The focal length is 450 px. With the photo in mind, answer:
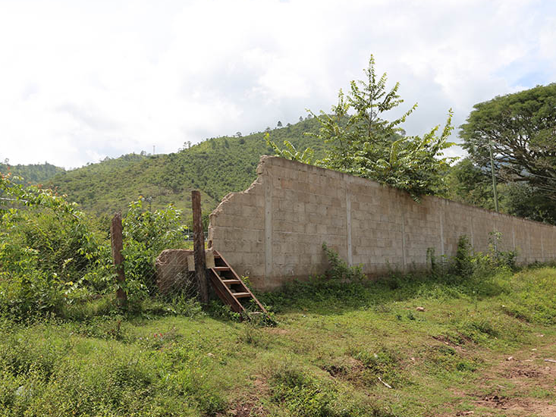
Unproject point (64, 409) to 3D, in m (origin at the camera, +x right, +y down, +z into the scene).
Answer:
(-1.56, 1.47, 3.20)

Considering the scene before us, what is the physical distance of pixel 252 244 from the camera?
824 centimetres

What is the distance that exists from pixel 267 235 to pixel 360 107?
883 centimetres

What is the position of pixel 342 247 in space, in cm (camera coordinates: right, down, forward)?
(147, 89, 1037)

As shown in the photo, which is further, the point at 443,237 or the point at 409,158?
the point at 443,237

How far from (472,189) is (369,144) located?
23.2 meters

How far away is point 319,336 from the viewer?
20.8 ft

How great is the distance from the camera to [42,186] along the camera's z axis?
6118 millimetres

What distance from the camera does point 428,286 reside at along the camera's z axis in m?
11.6

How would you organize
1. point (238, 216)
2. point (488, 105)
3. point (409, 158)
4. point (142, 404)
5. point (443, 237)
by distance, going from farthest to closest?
point (488, 105) > point (443, 237) > point (409, 158) > point (238, 216) > point (142, 404)

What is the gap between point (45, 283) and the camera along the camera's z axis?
5.60 m

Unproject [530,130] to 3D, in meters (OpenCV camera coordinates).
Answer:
(16.41, -5.08, 30.03)

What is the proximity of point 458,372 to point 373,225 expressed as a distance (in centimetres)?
560

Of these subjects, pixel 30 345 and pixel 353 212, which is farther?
pixel 353 212

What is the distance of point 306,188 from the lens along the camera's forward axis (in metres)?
9.54

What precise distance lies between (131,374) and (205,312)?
9.08 ft

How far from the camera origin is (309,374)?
15.7ft

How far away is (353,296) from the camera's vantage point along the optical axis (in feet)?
30.4

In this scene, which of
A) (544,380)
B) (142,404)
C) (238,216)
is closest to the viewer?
(142,404)

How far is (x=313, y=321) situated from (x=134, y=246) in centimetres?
298

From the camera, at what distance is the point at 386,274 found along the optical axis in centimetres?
1178

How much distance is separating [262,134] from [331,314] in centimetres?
7242

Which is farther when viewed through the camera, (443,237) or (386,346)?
(443,237)
